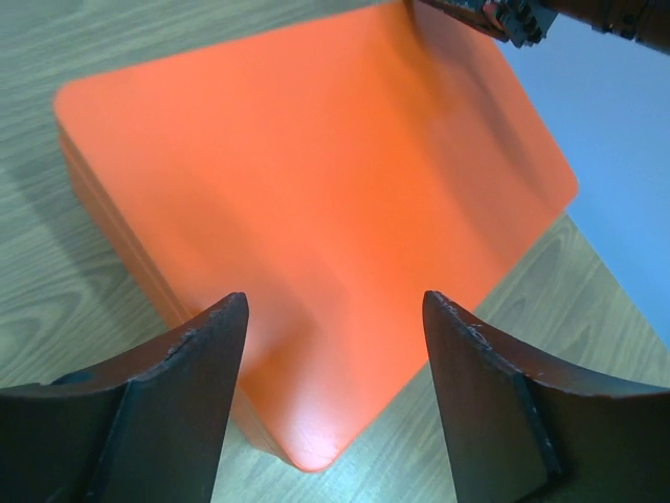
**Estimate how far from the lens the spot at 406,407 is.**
0.277 m

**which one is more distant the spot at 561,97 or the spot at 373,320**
the spot at 561,97

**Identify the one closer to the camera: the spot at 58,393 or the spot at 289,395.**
the spot at 58,393

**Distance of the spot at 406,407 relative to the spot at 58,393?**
0.247 m

